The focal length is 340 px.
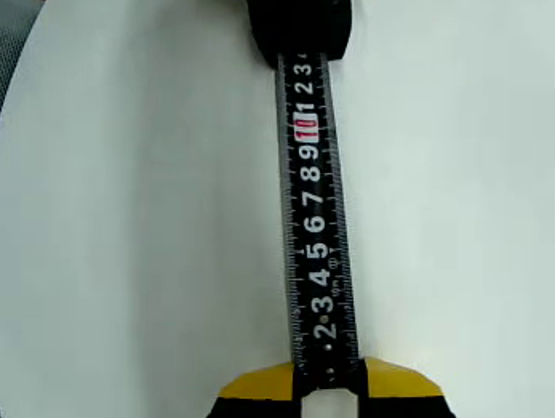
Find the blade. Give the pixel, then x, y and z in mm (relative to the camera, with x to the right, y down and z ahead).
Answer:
(311, 218), at (13, 4, 127)

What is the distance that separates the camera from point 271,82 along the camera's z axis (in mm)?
155

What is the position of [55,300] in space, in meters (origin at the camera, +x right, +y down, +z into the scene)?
(-0.130, 0.051, 0.159)

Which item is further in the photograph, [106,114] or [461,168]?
[106,114]

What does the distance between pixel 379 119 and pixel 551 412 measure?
0.530 ft

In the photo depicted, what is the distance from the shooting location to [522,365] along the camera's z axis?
10.5 centimetres

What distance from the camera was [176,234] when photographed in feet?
0.49

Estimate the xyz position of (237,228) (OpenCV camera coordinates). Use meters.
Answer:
(-0.017, 0.008, 0.143)

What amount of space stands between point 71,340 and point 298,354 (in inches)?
5.15

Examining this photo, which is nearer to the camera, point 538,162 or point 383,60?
point 538,162

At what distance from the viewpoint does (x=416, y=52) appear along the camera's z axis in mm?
143

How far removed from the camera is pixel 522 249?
0.377ft

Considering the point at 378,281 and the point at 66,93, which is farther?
the point at 66,93

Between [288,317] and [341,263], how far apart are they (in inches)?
1.10

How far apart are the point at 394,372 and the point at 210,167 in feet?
0.37

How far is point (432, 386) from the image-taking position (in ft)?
0.25

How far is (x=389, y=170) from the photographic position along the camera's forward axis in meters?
0.13

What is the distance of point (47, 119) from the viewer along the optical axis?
189 millimetres
